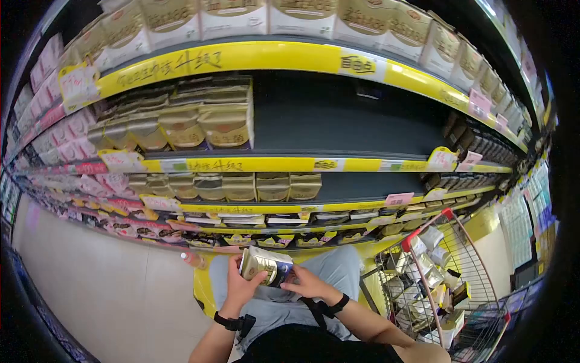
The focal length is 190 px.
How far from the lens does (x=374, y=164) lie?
0.430 meters

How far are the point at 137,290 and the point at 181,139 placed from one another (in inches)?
47.32

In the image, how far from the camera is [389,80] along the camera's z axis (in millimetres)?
229

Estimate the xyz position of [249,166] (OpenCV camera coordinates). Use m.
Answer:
(-0.068, -0.017, 0.416)

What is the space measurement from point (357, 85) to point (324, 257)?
71.8cm

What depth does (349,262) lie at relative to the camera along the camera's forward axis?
610mm

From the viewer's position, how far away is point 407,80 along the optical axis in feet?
0.733

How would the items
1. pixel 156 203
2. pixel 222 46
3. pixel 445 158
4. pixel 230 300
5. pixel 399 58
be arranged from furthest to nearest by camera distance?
pixel 156 203 > pixel 445 158 > pixel 230 300 > pixel 399 58 > pixel 222 46

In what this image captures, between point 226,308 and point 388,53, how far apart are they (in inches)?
24.50

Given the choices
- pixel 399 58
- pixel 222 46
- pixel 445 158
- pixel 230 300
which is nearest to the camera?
pixel 222 46

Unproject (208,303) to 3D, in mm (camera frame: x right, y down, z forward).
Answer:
(-435, 789, 861)

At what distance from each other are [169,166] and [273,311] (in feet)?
1.767

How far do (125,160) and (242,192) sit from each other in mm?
356

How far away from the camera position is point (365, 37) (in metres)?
0.205

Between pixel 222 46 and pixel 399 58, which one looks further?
pixel 399 58

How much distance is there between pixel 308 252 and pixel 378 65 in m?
0.915

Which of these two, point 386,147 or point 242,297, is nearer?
point 242,297

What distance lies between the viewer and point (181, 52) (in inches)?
7.53

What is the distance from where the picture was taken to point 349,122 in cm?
58.0

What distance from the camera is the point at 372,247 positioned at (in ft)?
3.482

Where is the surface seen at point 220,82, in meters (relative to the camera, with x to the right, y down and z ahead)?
(-0.133, -0.201, 0.360)

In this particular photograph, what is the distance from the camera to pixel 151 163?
0.382m

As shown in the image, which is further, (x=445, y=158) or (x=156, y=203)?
(x=156, y=203)
